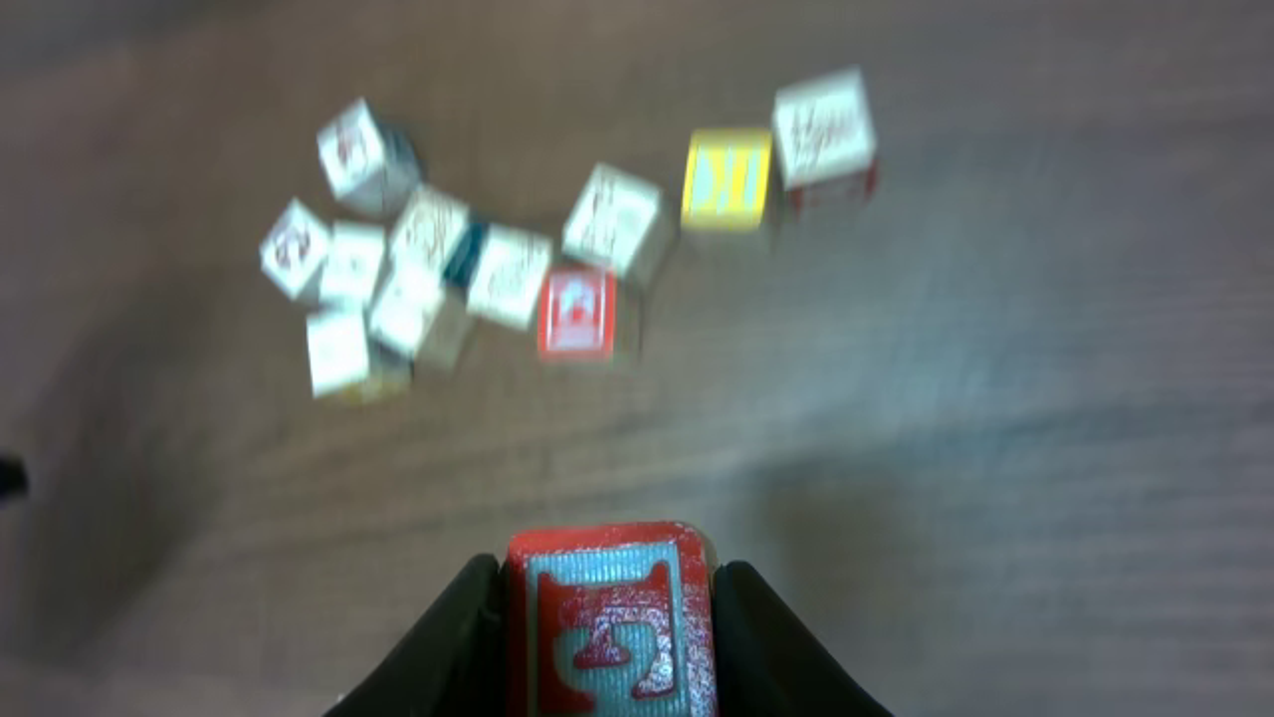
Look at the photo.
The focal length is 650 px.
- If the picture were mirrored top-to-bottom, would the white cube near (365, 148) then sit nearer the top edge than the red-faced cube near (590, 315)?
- No.
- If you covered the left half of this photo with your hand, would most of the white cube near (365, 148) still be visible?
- No.
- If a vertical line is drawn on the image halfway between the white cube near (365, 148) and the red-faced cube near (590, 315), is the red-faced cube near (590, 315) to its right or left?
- Right.
